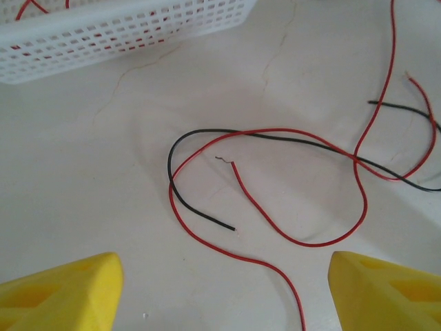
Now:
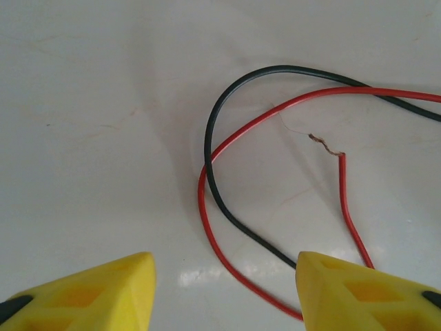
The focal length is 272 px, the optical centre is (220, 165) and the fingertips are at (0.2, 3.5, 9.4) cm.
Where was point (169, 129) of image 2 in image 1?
[150, 169]
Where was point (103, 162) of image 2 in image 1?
[121, 191]
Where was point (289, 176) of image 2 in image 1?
[214, 180]
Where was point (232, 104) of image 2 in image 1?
[178, 152]
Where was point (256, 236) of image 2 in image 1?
[204, 215]
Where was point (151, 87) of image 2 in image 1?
[140, 151]
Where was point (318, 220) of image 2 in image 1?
[234, 200]
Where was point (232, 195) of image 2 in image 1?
[186, 195]
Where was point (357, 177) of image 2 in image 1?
[247, 174]
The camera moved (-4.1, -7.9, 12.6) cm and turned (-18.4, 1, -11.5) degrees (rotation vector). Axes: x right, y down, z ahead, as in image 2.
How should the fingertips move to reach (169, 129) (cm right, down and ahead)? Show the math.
Same point in image 1: (150, 169)
Lens distortion: small
Without the rotation = (150, 169) rotated by (18.4, -1, 11.5) degrees = (151, 63)
Disparity in y = 63 - 129 = -66 px
Pixels from centre = 63 - 165 = -102 px
Depth = (focal length * move down - pixels from centre * move ahead) / disparity = (272 * (-7.9) - (-102) * 12.6) / (-66) = (-2148.8 - (-1285.2)) / (-66) = -863.6 / (-66) = 13.1 cm
Right of the camera = (x - centre x) * depth / focal length = (169 - 220) * 13.1 / 272 = -2.5 cm
Down from the camera = (y - centre y) * depth / focal length = (129 - 165) * 13.1 / 272 = -1.7 cm
From the fingertips = (right, down, depth) - fingertips = (-2.5, -1.7, 13.1) - (0.2, 3.5, 9.4) = (-2.7, -5.2, 3.7) cm
Between the fingers? no
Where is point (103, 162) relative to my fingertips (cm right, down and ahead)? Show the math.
Same point in image 1: (121, 191)
Lens distortion: small
Without the rotation = (121, 191) rotated by (18.4, -1, 11.5) degrees = (118, 81)
Disparity in y = 81 - 162 = -81 px
Pixels from centre = 81 - 165 = -84 px
Depth = (focal length * move down - pixels from centre * move ahead) / disparity = (272 * (-7.9) - (-84) * 12.6) / (-81) = (-2148.8 - (-1058.4)) / (-81) = -1090.4 / (-81) = 13.5 cm
Right of the camera = (x - centre x) * depth / focal length = (103 - 220) * 13.5 / 272 = -5.8 cm
Down from the camera = (y - centre y) * depth / focal length = (162 - 165) * 13.5 / 272 = -0.1 cm
From the fingertips = (right, down, depth) - fingertips = (-5.8, -0.1, 13.5) - (0.2, 3.5, 9.4) = (-6.0, -3.6, 4.1) cm
Between the fingers? no
